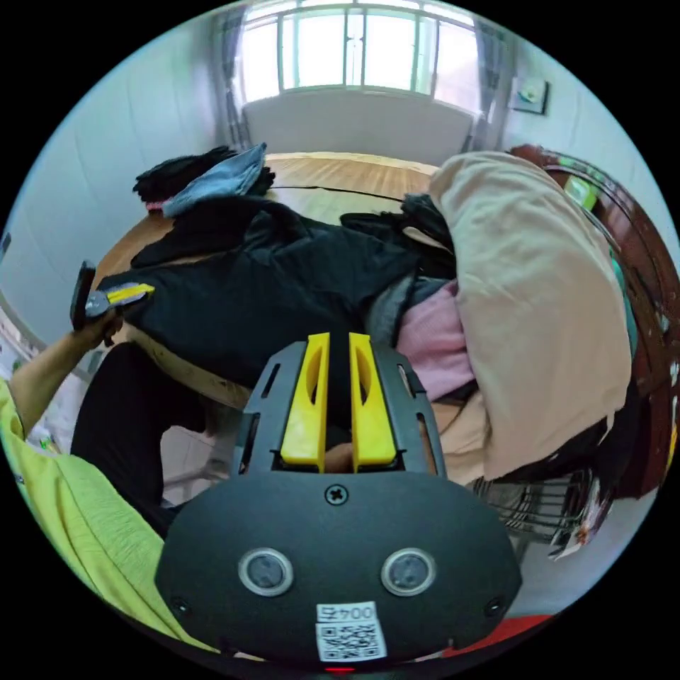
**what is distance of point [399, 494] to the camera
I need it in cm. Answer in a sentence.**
The distance from the camera to point [399, 494] is 4.4cm.

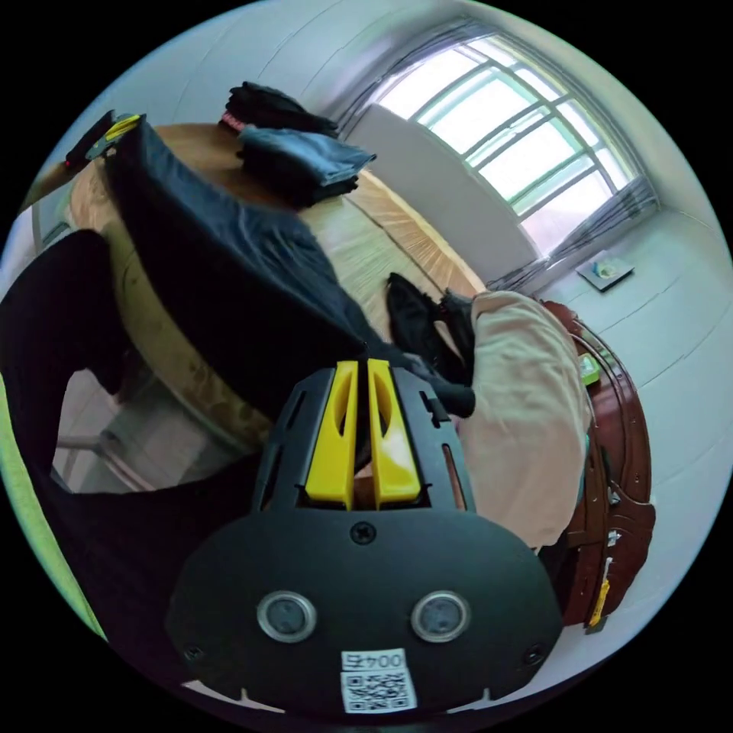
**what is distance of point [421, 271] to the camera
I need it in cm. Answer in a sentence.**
The distance from the camera to point [421, 271] is 71.6cm.

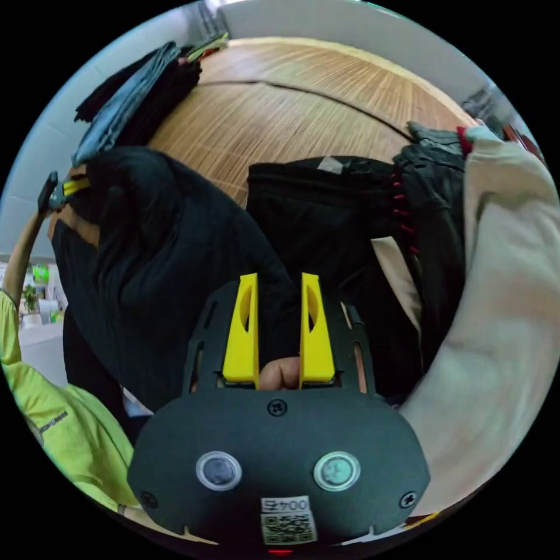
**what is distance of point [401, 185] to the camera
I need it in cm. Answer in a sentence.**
The distance from the camera to point [401, 185] is 14.1cm.

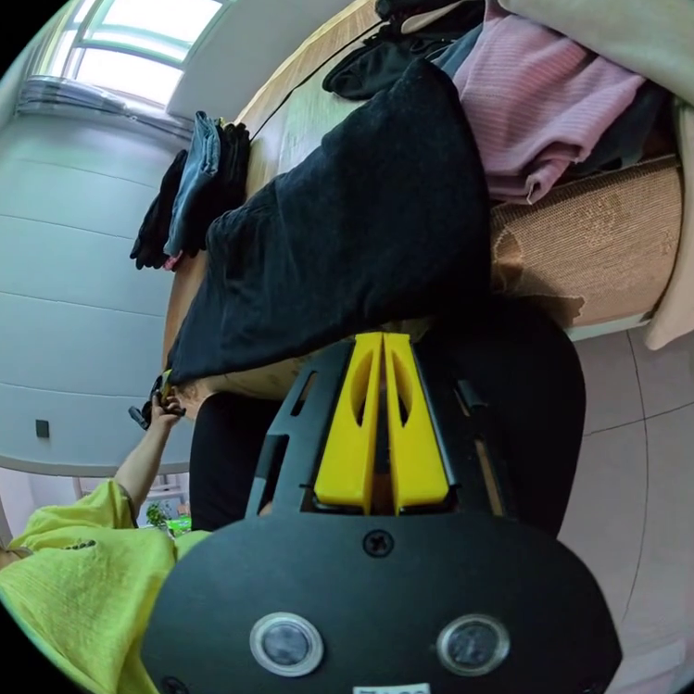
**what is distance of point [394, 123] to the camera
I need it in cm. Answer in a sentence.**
The distance from the camera to point [394, 123] is 11.9cm.

